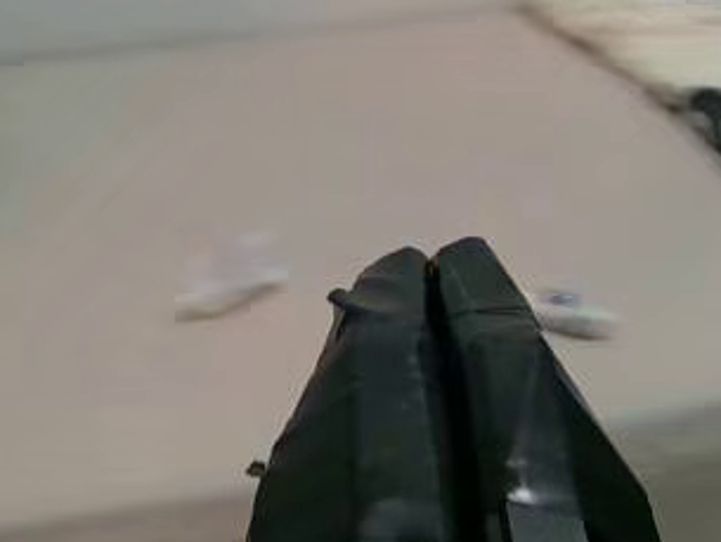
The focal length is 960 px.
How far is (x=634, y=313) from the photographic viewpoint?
0.81 m

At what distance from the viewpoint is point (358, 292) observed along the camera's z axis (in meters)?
0.09

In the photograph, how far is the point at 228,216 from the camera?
941mm

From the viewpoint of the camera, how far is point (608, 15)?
1.22 m

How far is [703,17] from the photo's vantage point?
46.13 inches

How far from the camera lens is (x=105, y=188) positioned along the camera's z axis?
39.45 inches

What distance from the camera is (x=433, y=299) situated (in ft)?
0.29

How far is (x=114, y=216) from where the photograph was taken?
0.96m

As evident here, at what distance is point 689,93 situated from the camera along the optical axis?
3.392 feet
